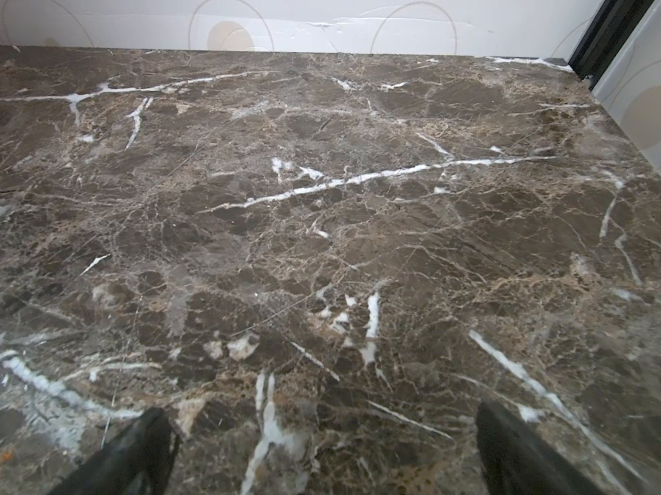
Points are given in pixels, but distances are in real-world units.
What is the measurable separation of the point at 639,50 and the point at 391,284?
393mm

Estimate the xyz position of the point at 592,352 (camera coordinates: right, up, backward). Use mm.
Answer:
(140, -53, -174)

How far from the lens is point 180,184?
0.761 feet

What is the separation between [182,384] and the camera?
0.157 m

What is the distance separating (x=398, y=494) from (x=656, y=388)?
143 millimetres

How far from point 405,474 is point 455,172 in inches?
7.64

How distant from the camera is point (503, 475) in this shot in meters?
0.086

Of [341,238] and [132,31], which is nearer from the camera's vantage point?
[341,238]

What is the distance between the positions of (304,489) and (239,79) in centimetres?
32.1

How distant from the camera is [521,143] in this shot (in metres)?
0.270

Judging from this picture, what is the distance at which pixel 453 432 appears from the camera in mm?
151

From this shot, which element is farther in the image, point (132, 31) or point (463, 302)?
point (132, 31)

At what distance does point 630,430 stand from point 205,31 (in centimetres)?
48.4

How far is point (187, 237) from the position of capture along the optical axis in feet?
0.676

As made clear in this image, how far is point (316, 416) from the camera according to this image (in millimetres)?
152

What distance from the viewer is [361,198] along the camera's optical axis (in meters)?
0.230

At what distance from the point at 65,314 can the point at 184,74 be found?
0.247 m

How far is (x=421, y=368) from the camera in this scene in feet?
0.545

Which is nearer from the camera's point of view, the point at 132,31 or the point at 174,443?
the point at 174,443

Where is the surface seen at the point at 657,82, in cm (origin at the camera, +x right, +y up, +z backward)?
(32.9, 15.6, -32.2)

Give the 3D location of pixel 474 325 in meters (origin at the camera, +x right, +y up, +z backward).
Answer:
(0.081, -0.040, -0.180)

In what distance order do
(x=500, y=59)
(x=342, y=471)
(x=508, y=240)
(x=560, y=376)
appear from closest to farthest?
(x=342, y=471)
(x=560, y=376)
(x=508, y=240)
(x=500, y=59)

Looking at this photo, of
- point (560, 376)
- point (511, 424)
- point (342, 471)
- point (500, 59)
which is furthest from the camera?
point (500, 59)
